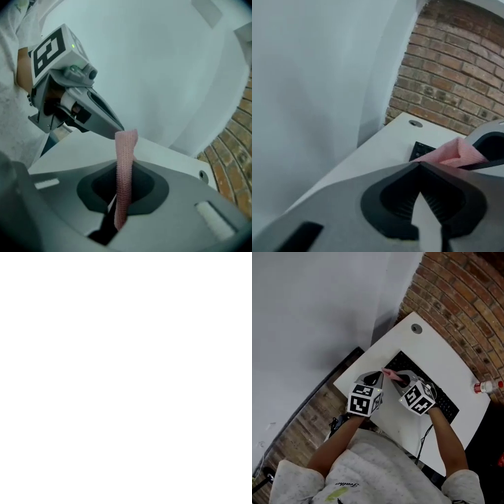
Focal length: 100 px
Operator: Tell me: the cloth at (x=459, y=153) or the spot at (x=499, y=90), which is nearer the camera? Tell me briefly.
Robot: Going with the cloth at (x=459, y=153).
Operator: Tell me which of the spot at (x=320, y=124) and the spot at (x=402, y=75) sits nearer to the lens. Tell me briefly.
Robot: Looks like the spot at (x=320, y=124).
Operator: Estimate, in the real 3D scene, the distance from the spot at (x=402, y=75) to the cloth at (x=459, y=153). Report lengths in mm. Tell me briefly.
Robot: About 501 mm.
